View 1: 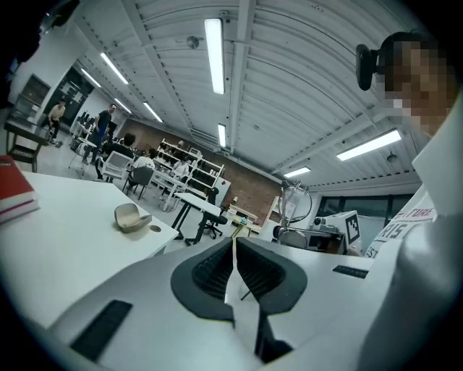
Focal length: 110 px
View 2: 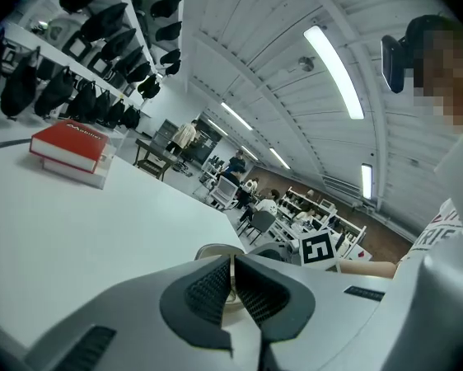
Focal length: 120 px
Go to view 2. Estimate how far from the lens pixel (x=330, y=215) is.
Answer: about 2.89 meters
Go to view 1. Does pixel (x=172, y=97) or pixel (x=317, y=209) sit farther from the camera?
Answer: pixel (x=317, y=209)
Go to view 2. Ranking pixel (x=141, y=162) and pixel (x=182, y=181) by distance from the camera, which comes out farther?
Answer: pixel (x=182, y=181)
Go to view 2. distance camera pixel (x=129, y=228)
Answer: about 0.21 meters
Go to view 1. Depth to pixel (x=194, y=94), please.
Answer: about 2.22 meters
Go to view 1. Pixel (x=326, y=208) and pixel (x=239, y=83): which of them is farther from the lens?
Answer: pixel (x=326, y=208)
